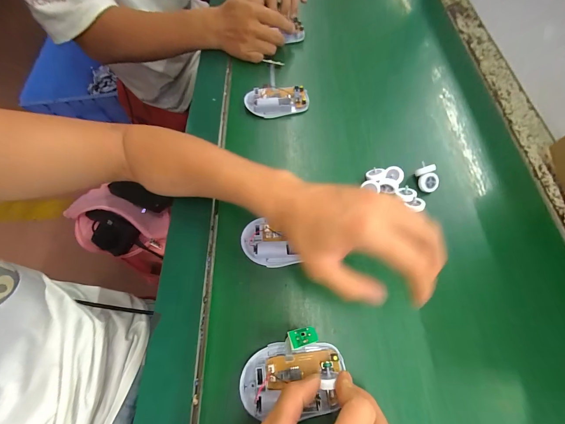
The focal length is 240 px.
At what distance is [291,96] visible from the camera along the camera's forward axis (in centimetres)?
37.5

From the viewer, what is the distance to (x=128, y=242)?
1.872ft

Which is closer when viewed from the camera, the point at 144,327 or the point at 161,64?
the point at 144,327

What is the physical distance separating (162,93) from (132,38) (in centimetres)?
29.7

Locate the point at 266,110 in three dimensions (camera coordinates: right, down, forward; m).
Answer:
(-0.023, -0.150, 0.364)

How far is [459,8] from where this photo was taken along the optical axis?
46.9 cm

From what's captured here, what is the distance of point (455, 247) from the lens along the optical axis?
1.466ft

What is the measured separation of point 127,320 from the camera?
0.366 m

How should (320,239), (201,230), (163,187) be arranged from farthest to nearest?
1. (201,230)
2. (163,187)
3. (320,239)

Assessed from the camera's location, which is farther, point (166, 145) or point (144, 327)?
point (144, 327)

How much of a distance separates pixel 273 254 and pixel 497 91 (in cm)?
42.5

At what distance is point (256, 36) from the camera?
0.394 metres

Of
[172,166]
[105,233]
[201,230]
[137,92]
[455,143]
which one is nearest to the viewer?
[172,166]

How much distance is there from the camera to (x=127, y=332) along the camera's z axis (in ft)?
1.145

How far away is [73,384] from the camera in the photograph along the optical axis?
0.957 ft

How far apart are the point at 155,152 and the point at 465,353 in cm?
60.3

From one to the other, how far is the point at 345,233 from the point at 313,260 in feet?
0.116

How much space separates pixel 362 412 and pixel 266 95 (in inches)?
14.94

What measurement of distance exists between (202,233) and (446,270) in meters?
0.451

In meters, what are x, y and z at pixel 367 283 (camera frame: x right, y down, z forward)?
(0.066, 0.056, 0.191)

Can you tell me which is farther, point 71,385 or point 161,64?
point 161,64

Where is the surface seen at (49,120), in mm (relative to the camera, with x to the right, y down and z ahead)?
(-225, -88, 237)

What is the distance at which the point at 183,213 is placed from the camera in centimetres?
30.6
